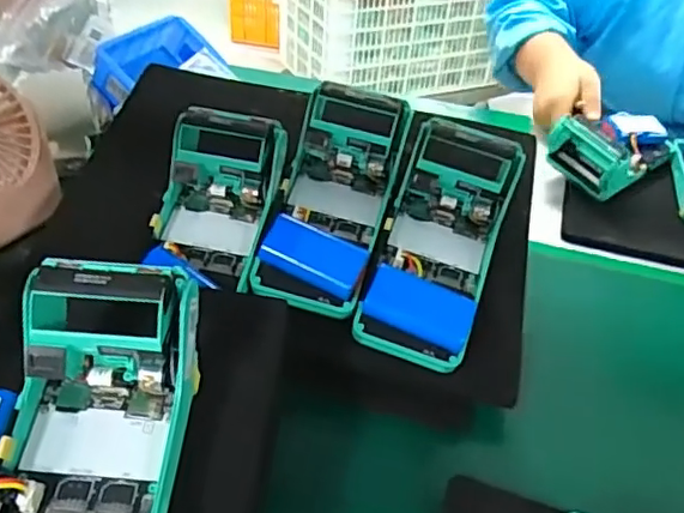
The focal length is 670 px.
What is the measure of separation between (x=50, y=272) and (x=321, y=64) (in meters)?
1.752

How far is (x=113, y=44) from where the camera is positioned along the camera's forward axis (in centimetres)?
70.6

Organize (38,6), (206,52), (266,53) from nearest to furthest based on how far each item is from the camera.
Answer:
(38,6) → (206,52) → (266,53)

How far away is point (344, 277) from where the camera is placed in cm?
43.1

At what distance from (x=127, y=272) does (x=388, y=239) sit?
221mm

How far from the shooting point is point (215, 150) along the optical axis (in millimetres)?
496

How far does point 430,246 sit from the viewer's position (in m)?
0.483

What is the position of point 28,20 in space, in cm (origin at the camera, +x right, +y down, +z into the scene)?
(-32.6, -24.5, 68.7)

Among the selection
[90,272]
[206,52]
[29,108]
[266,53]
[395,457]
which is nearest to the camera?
[90,272]

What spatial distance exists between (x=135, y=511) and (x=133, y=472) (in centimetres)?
1.9

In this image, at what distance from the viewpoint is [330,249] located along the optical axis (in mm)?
435

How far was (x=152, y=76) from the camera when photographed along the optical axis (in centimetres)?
58.1

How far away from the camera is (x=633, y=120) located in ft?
2.436

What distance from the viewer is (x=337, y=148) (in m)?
0.498

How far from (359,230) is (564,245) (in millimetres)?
260

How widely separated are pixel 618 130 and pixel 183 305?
0.569 meters

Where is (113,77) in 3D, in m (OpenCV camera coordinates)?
(-0.243, -0.190, 0.706)

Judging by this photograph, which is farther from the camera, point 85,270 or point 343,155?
point 343,155

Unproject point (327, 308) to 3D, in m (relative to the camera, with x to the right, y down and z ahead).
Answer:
(-0.009, 0.034, 0.433)

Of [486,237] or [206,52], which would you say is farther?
[206,52]

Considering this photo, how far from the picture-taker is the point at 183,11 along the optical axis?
98.13 inches

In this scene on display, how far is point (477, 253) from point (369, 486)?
0.593 feet

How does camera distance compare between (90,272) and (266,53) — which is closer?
(90,272)
